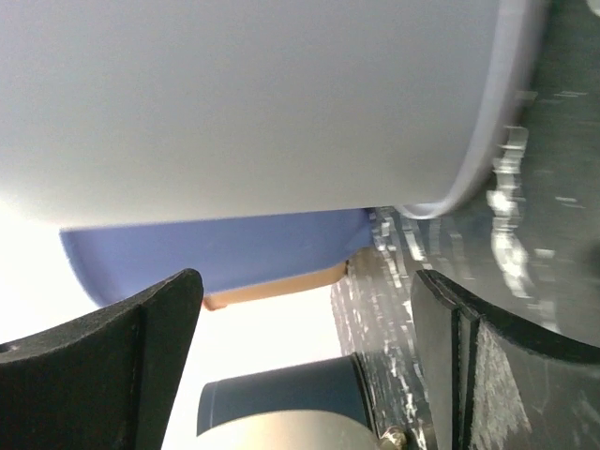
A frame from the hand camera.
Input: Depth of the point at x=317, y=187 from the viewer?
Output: ~6.5 inches.
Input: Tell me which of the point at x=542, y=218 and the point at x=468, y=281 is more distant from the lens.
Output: The point at x=468, y=281.
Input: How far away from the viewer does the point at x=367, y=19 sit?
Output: ~4.5 inches.
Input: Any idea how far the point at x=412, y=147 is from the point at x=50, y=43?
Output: ~4.6 inches.
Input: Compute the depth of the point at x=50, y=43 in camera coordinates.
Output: ~4.4 inches.
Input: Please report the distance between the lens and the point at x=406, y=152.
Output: ~6.0 inches.
